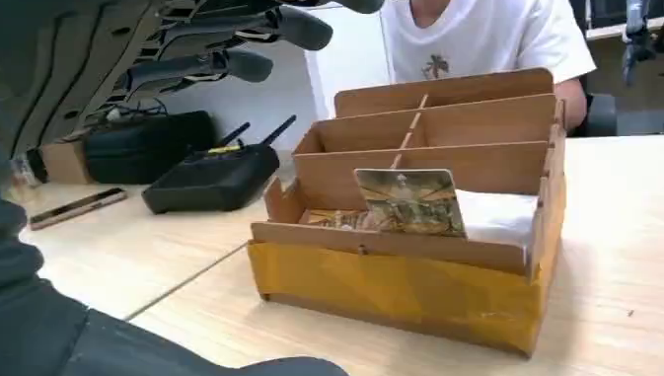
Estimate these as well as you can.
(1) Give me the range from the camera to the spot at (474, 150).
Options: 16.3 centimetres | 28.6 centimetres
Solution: 28.6 centimetres
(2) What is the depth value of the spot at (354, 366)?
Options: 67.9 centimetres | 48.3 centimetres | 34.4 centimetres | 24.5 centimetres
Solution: 24.5 centimetres
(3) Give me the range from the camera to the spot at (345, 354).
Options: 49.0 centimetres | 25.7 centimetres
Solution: 25.7 centimetres
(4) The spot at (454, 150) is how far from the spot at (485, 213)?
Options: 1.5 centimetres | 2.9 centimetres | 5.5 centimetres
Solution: 5.5 centimetres
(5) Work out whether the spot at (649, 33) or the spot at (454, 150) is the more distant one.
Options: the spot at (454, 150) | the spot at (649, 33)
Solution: the spot at (649, 33)
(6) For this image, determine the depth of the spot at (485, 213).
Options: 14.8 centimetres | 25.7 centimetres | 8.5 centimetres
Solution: 25.7 centimetres
